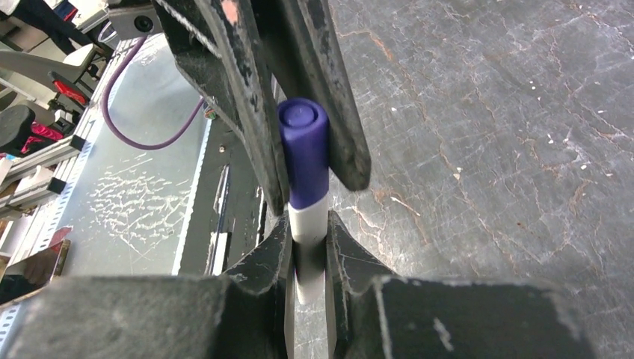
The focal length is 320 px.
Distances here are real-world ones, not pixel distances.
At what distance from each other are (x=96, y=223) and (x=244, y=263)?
22.26 inches

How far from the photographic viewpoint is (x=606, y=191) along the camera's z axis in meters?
0.236

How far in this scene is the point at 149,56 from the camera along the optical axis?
775mm

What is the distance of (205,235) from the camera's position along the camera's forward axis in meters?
0.402

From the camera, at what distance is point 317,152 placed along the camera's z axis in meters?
0.074

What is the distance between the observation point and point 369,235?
305 mm

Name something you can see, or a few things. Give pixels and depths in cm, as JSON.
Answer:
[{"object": "pen", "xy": [306, 250], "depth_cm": 10.5}]

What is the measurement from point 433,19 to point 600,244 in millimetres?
306

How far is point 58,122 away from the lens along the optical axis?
9.179 ft

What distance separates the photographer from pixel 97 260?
48.4 cm

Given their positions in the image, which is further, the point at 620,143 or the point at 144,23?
the point at 620,143

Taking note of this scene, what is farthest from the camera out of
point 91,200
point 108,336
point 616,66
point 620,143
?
point 91,200

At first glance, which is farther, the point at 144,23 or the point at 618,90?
the point at 618,90

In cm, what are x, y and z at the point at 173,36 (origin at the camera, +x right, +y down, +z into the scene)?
(-4.8, -4.9, 10.9)

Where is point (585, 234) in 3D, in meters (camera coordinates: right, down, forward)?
(0.194, 0.039, 0.229)

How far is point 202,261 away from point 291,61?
1.163 feet

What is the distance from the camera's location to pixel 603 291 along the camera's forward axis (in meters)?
0.212

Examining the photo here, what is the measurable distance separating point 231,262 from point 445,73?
0.318m
